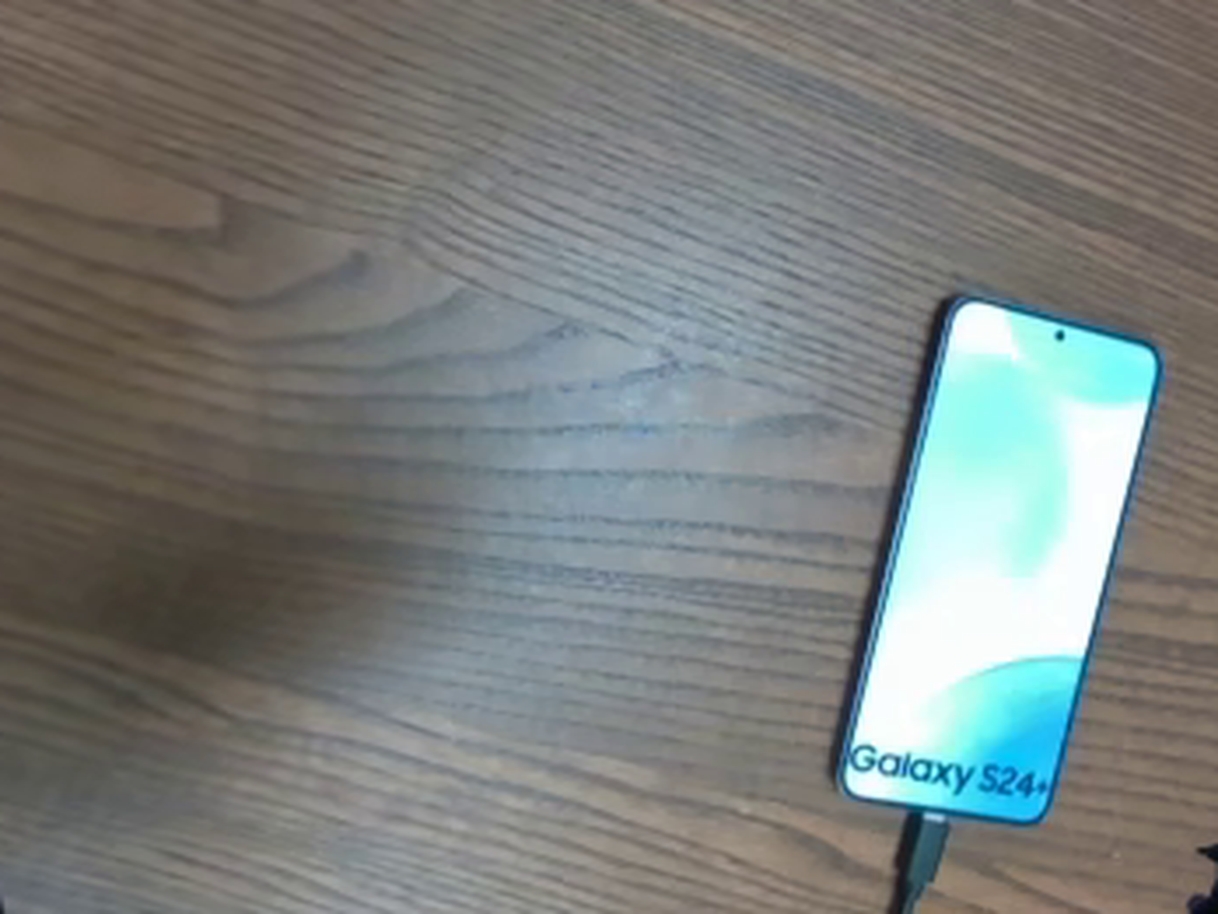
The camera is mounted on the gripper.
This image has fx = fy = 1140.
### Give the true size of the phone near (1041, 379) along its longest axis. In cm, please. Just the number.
15.5

